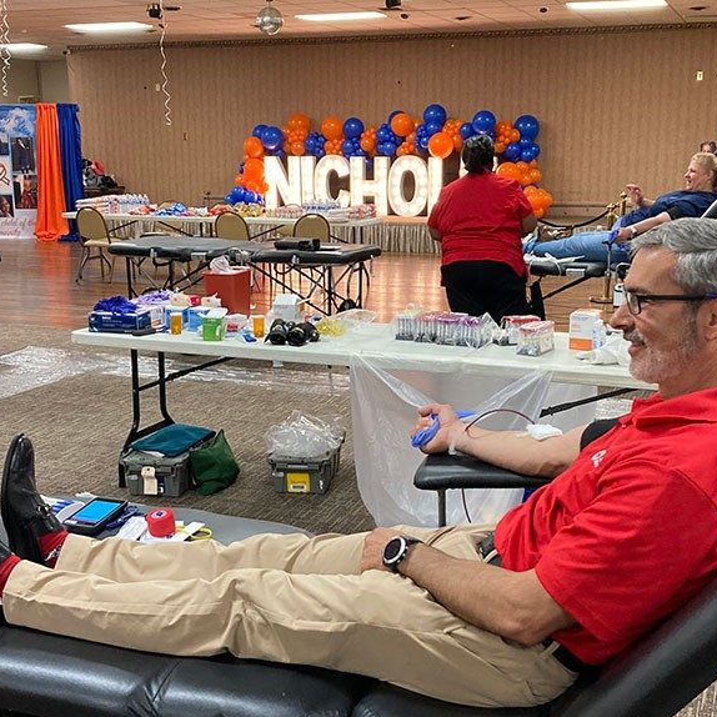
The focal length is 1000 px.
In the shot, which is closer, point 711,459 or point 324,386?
point 711,459

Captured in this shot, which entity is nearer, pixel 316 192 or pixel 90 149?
pixel 316 192

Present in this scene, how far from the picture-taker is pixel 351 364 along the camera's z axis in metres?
3.38

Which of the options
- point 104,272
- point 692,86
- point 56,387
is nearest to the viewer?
point 56,387

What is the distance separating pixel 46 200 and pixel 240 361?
30.1 ft

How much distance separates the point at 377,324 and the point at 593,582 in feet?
8.82

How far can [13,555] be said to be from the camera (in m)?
1.57

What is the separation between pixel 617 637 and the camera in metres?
1.30

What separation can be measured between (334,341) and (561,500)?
2116 millimetres

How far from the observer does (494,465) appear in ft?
6.93

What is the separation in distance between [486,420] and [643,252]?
65.9 inches

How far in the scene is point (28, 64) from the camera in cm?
1856

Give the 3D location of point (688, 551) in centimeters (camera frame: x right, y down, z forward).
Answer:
(42, 24, 126)

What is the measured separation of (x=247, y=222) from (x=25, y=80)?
11.0 meters

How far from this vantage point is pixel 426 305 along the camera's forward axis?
832cm

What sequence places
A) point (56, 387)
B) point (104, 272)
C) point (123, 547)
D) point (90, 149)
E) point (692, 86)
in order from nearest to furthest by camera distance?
1. point (123, 547)
2. point (56, 387)
3. point (104, 272)
4. point (692, 86)
5. point (90, 149)

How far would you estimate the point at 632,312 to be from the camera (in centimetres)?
160

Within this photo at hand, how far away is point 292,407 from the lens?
5.03 m

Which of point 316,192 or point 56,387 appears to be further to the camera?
point 316,192

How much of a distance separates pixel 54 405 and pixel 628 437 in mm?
4056

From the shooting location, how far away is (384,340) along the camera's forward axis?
11.9ft

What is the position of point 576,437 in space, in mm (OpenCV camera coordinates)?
(456, 166, 2090)

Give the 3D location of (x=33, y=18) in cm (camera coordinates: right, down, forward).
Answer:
(-392, -410, 1218)
